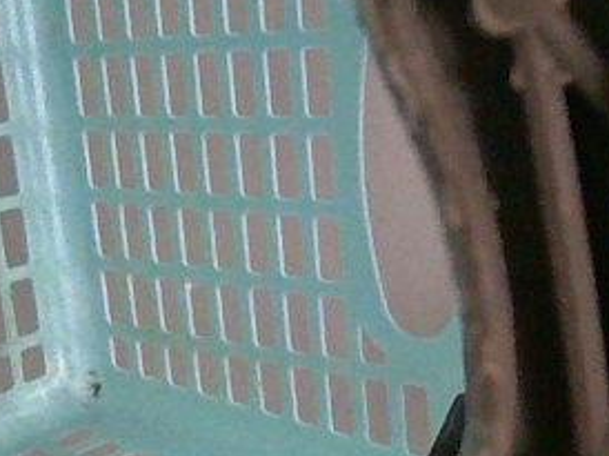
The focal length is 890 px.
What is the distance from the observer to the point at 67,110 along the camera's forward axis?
1.129 feet

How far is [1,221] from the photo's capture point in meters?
0.342

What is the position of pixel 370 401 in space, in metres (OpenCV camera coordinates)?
(0.022, 0.058, 0.295)

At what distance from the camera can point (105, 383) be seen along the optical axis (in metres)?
0.366

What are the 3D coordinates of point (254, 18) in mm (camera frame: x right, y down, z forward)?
(-15, -67, 288)

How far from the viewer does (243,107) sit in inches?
11.79

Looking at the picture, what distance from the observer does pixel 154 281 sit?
1.128ft

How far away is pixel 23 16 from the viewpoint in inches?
13.24

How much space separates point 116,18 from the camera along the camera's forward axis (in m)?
0.322

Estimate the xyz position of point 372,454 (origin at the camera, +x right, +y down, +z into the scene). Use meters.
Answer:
(0.023, 0.077, 0.299)

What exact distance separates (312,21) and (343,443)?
141mm

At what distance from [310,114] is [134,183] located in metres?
0.085

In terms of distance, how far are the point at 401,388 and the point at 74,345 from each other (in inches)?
5.74

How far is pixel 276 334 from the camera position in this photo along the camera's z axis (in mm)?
313

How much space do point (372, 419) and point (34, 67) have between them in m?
0.178

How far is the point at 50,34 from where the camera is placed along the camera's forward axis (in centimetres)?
33.8

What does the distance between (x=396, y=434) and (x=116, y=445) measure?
120mm

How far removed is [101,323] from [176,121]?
0.095 metres
